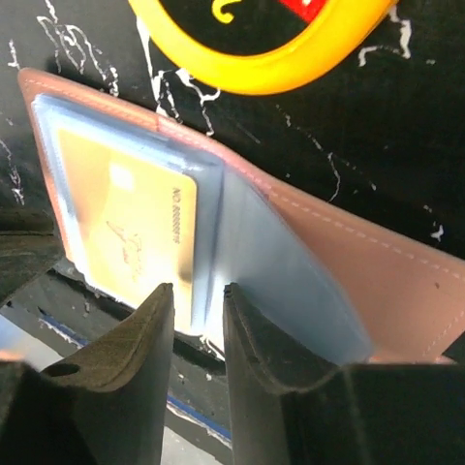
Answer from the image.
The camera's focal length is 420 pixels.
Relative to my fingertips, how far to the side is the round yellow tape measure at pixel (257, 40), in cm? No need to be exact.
right: 1
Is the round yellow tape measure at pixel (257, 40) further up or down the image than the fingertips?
up
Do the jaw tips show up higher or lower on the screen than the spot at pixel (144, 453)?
higher
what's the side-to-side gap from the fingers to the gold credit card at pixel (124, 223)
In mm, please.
left: 27
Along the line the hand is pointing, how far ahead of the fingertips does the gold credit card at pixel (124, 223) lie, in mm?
24
